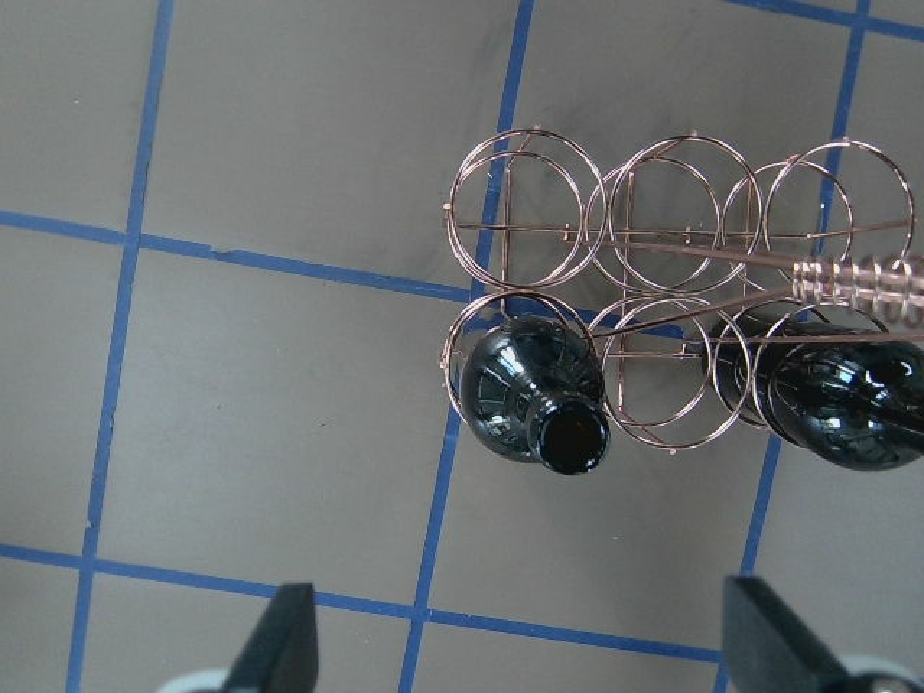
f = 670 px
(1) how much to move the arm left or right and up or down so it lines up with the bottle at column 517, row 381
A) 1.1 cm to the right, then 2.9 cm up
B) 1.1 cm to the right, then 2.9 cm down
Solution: A
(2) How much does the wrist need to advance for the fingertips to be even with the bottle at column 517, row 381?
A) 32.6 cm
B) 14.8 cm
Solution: B
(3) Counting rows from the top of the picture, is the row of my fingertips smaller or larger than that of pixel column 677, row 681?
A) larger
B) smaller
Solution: B
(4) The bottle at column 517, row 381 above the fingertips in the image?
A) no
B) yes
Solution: B
